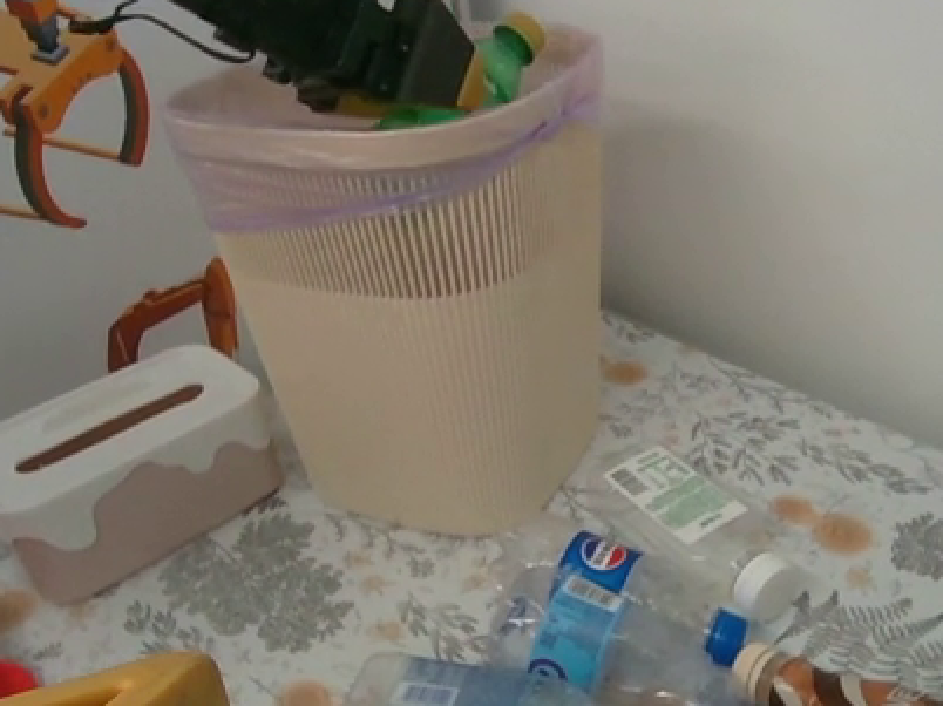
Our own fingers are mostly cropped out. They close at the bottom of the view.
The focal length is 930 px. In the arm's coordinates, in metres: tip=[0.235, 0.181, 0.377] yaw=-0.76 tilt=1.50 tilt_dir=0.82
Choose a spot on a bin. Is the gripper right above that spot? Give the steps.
Bin: pixel (414, 268)
Where the gripper would land: below the picture
Error right in the picture: about -0.118 m
Error up in the picture: about 0.410 m
Picture right, in the arm's axes = (cos(yaw), sin(yaw)) = (cos(-0.76), sin(-0.76)) = (0.725, -0.689)
Picture up, in the arm's axes = (-sin(yaw), cos(yaw)) = (0.689, 0.725)
Move = error right * picture right + error up * picture up = -0.118 * (0.725, -0.689) + 0.410 * (0.689, 0.725) = (0.197, 0.379) m
New position = tip + move = (0.235, 0.181) + (0.197, 0.379) = (0.432, 0.560) m
Length of the move = sqrt(0.197^2 + 0.379^2) = 0.427 m
Lined up (within 0.02 m)? 0.427 >= 0.02, so no
